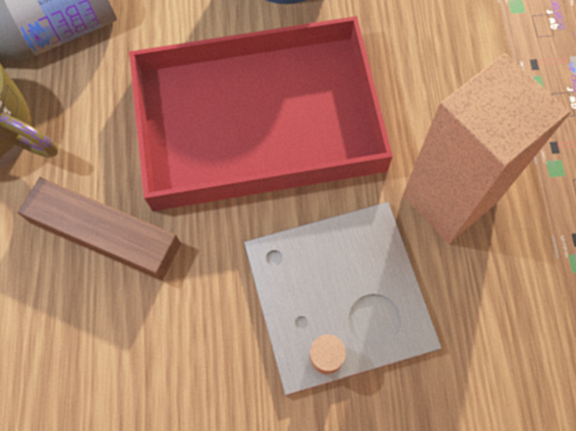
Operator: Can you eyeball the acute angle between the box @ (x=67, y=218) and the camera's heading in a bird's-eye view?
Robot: 63°
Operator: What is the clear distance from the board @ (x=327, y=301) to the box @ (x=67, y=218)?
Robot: 2 inches
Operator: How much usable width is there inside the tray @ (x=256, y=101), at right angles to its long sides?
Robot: 5 inches
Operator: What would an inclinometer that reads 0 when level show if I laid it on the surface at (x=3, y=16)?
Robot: 19°
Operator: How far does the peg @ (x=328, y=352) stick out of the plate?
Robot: 1 inch
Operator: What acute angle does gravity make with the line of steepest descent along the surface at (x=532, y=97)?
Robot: 90°
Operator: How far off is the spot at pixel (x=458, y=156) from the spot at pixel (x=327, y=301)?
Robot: 6 inches
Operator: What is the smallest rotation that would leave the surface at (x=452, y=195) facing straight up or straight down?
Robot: 90°
